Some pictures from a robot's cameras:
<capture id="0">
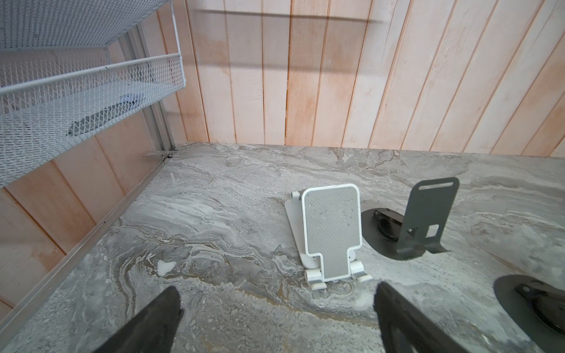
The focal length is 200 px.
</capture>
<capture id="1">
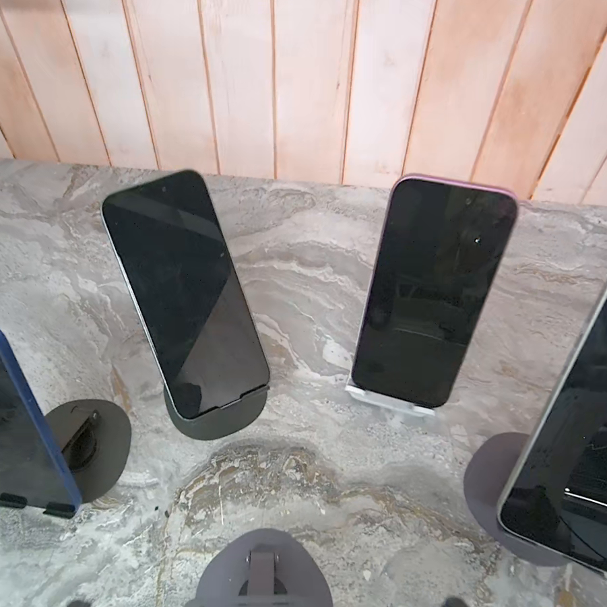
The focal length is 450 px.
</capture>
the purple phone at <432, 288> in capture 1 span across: 71 millimetres.
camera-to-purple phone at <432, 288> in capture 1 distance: 288 millimetres.
